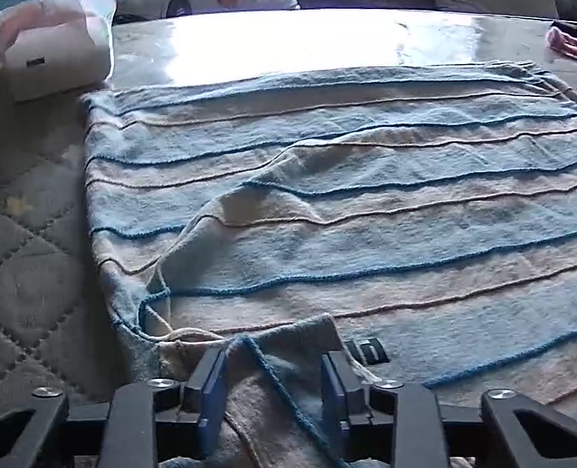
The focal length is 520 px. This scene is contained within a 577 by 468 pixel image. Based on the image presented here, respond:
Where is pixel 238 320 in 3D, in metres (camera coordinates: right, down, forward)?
(-0.020, 0.034, 0.203)

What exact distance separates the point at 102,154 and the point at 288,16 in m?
0.353

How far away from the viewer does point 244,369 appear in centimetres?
16.6

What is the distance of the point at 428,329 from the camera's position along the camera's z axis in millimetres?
205

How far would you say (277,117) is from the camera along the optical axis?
1.158 ft

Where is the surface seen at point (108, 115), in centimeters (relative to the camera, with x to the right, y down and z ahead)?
(-11.7, -7.7, 31.9)

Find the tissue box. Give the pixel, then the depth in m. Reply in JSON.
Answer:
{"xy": [55, 47], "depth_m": 0.356}

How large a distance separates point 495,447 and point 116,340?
141mm

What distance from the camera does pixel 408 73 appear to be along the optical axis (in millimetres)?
410

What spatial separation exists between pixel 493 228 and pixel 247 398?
172 millimetres

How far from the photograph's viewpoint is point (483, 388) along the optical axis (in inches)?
6.98

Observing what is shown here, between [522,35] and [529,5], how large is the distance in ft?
5.207

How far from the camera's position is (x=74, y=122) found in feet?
1.113

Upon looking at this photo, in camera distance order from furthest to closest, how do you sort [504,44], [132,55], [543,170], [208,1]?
[208,1] → [504,44] → [132,55] → [543,170]

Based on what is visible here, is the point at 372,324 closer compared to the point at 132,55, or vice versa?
the point at 372,324

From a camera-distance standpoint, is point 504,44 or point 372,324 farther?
point 504,44

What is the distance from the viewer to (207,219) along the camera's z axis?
0.235 m

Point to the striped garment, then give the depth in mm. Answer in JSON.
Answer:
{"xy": [375, 207], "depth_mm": 273}

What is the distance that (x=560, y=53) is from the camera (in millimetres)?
538
